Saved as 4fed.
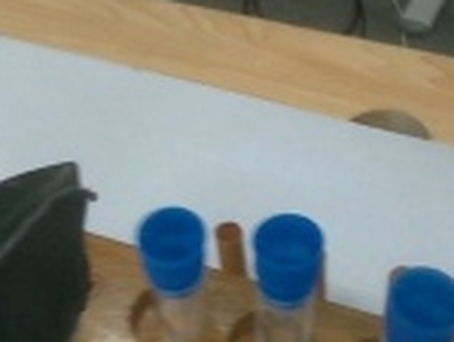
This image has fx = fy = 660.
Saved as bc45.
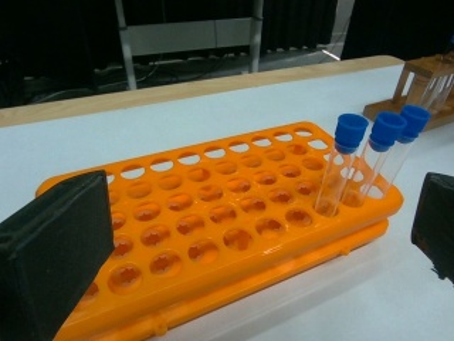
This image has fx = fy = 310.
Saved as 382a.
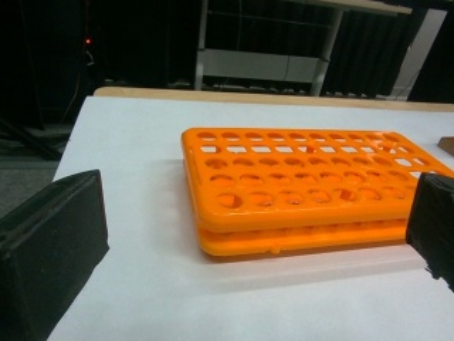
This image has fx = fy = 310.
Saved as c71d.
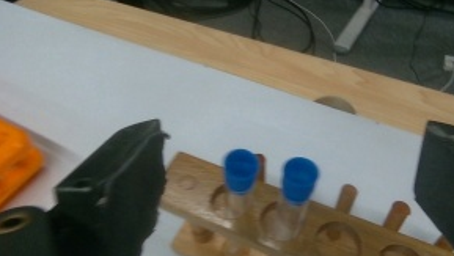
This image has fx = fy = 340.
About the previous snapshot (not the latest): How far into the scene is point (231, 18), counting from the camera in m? 1.902 meters
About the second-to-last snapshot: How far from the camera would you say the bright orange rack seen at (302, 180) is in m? 0.251 meters
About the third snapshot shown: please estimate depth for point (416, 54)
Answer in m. 2.487 meters
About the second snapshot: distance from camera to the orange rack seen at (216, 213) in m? 0.209 meters
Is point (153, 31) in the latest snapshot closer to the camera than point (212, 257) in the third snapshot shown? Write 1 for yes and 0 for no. 0
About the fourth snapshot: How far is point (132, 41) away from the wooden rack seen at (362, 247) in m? 0.419 meters
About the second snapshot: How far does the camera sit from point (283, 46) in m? 2.466 meters
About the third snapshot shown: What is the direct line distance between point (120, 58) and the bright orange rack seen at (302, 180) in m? 1.849 meters
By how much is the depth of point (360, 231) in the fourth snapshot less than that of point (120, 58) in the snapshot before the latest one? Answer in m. 1.660 meters
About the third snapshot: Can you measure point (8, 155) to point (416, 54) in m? 2.883 meters
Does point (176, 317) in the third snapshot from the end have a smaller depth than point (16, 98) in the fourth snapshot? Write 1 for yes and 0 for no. 1
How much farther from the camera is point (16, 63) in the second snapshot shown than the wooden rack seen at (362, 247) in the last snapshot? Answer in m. 1.489 meters
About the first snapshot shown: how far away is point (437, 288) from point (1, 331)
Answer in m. 0.094 meters
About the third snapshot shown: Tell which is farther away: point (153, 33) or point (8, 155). point (153, 33)
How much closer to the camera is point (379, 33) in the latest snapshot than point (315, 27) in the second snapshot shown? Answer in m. 1.017 meters
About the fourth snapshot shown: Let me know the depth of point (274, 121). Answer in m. 0.336 meters
